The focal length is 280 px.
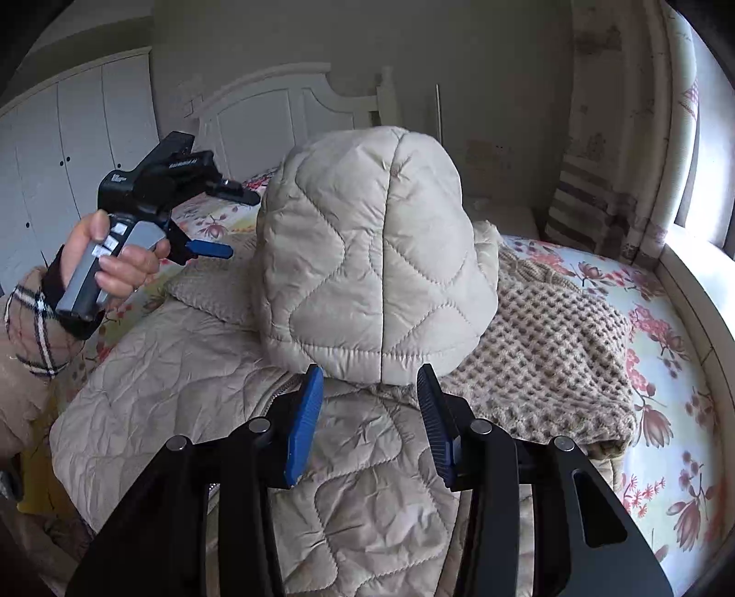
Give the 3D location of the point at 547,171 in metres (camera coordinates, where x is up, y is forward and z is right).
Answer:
(0.524, 0.862, 0.693)

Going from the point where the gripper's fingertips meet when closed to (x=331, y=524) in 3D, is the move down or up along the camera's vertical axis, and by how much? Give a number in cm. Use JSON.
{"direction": "down", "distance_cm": 10.2}

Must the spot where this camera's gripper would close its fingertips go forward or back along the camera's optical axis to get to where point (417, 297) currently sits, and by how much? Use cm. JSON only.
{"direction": "forward", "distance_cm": 4.7}

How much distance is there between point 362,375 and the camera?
185 mm

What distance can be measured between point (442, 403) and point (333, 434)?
0.422 ft

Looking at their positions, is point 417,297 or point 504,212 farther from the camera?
point 504,212

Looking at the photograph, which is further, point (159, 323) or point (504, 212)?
point (504, 212)

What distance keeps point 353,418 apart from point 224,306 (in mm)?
211

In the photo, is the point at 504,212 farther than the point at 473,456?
Yes

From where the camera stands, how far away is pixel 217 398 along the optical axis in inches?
8.41

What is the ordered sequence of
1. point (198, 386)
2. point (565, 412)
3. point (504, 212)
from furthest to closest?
1. point (504, 212)
2. point (198, 386)
3. point (565, 412)

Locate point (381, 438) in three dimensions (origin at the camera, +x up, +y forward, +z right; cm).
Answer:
(-9.3, 18.4, 0.8)

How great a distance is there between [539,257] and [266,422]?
0.450 m

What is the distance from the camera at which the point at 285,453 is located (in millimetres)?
65

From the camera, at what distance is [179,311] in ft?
1.009

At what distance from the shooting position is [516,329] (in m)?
0.240

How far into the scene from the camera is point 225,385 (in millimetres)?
225

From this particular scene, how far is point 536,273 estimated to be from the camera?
31.4 centimetres

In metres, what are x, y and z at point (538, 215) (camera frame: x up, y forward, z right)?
(0.348, 0.925, 0.653)

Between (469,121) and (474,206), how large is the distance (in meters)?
0.351

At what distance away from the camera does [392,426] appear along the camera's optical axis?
0.621ft

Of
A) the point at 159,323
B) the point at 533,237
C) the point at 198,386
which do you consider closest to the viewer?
the point at 198,386

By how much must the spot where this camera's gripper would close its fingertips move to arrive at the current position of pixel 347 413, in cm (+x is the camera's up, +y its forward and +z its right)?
(-4.4, 7.4, -1.8)

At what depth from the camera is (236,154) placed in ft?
4.464

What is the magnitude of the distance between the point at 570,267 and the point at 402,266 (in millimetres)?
354

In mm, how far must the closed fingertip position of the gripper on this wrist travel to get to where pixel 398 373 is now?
55

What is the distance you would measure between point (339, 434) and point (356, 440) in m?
0.013
